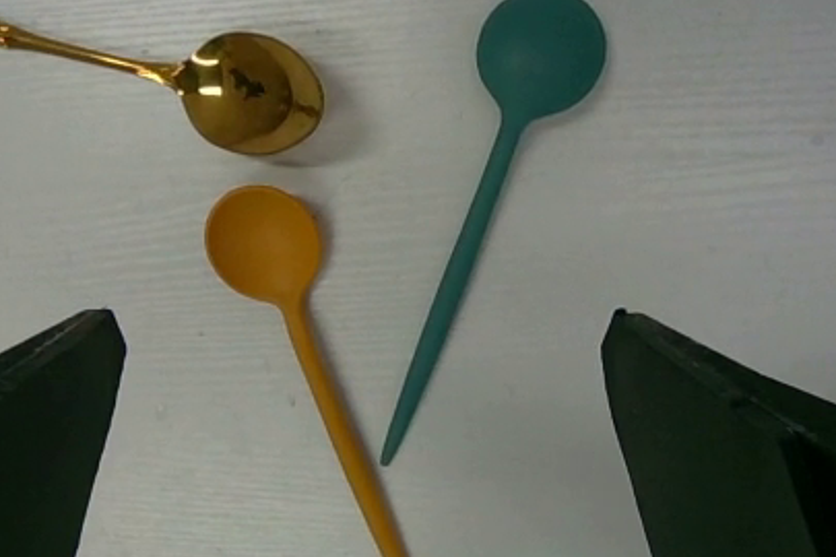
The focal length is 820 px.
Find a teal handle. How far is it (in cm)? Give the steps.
Pixel: (461, 260)
Edges: (384, 465), (516, 120)
Size in pixels = √((516 − 384)² + (465 − 120)²) = 369 px
Actual size ≈ 13.0 cm
Distance = focal length × actual size / size in pixels = 820 × 13.0 / 369 = 28.9 cm
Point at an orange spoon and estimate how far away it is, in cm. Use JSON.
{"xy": [265, 244], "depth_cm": 29.3}
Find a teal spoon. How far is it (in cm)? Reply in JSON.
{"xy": [539, 42], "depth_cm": 26.4}
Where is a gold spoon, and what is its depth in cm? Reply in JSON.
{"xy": [250, 95], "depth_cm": 27.1}
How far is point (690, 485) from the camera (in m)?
0.108
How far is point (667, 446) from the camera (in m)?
0.117
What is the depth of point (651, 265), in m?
0.269
